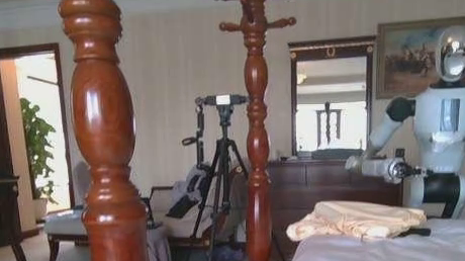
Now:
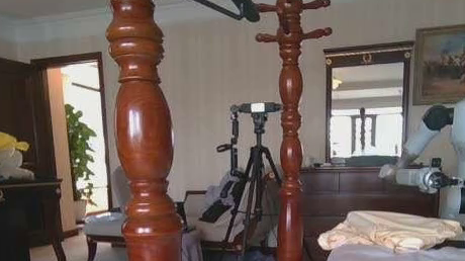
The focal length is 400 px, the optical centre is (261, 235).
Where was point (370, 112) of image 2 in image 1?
[335, 107]
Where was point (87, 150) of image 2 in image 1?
[46, 146]
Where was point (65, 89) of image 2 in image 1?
[19, 82]
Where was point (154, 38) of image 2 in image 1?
[110, 15]
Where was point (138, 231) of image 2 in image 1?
[100, 219]
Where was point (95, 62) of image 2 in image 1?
[51, 53]
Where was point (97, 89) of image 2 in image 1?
[55, 83]
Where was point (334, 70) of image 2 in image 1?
[298, 64]
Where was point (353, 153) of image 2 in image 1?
[319, 146]
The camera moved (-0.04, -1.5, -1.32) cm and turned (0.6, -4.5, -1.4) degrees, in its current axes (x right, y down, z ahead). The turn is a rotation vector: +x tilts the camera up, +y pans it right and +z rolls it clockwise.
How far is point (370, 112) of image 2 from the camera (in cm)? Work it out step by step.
Same point in image 1: (335, 107)
Lens distortion: small
Without the rotation = (335, 107) rotated by (-0.6, 4.5, 1.4) degrees = (371, 112)
Shift in x = 371 − 370 = 1 px, too small to triangulate
Estimated depth ≈ 345.1 cm
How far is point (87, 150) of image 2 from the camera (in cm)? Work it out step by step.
Same point in image 1: (46, 146)
Lens distortion: small
Without the rotation = (46, 146) rotated by (-0.6, 4.5, 1.4) degrees = (87, 149)
Shift in y = 149 − 150 = -1 px, too small to triangulate
Estimated depth ≈ 491.2 cm
